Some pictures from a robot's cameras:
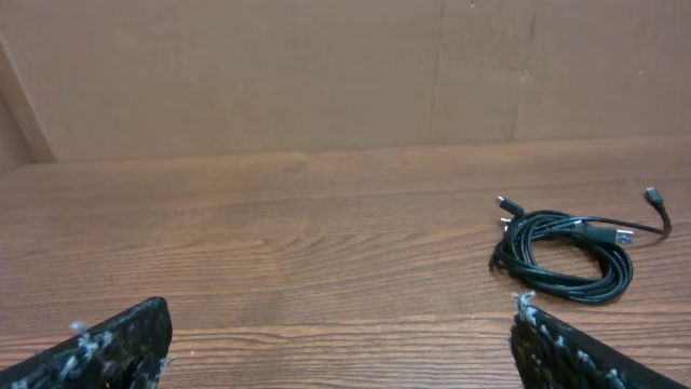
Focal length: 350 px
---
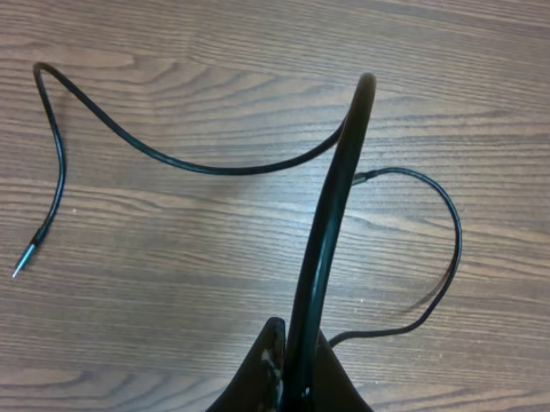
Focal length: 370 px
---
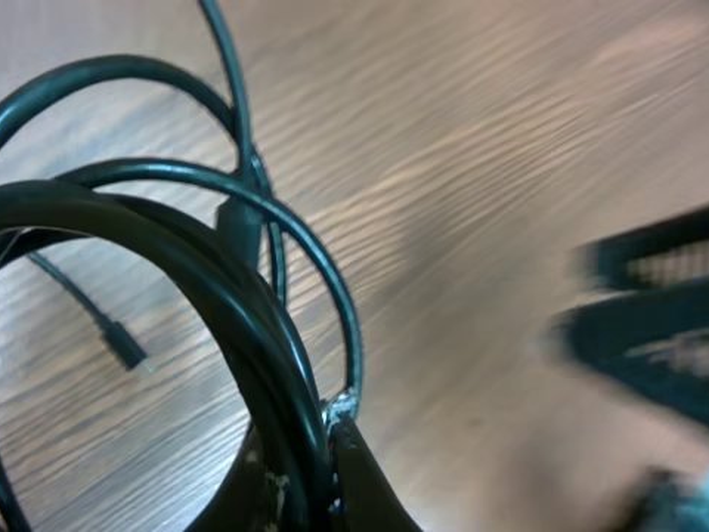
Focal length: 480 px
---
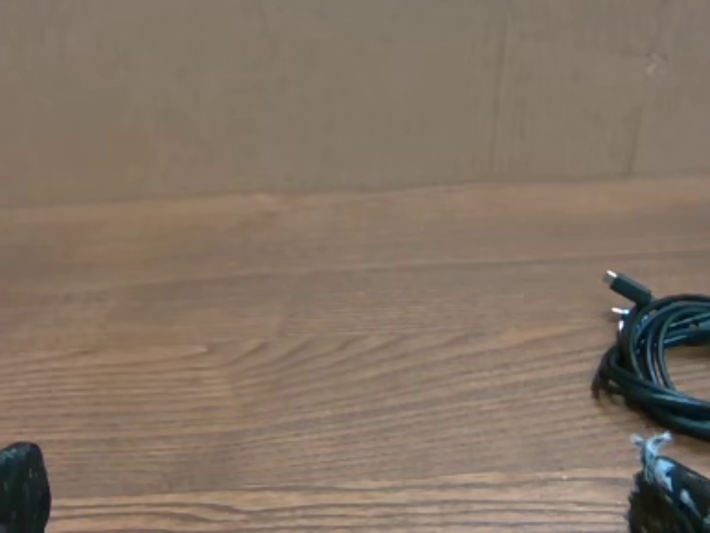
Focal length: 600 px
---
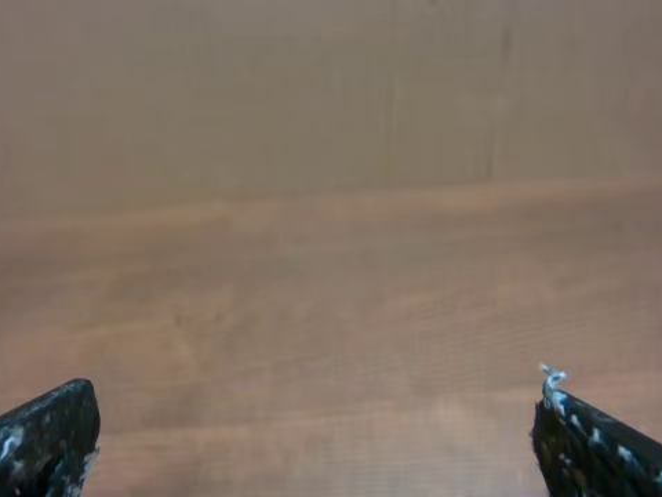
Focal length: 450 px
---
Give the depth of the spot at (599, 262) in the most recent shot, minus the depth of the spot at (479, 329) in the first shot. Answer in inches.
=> 6.4 inches.
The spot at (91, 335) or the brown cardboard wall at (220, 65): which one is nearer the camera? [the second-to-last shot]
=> The spot at (91, 335).
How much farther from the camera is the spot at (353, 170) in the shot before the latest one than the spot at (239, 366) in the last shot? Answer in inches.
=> 10.9 inches.
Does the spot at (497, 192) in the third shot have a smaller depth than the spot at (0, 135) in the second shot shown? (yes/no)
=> No.
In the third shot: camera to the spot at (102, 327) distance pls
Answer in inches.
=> 10.7 inches.
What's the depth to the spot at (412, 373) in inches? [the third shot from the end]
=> 14.4 inches.
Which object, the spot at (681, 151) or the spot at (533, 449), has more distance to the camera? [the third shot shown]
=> The spot at (681, 151).
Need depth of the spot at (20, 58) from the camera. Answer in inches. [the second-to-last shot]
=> 21.9 inches.
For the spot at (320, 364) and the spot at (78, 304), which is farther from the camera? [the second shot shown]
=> The spot at (78, 304).
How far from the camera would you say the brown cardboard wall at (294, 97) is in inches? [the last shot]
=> 22.3 inches.
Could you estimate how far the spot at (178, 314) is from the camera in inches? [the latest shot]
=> 15.8 inches.
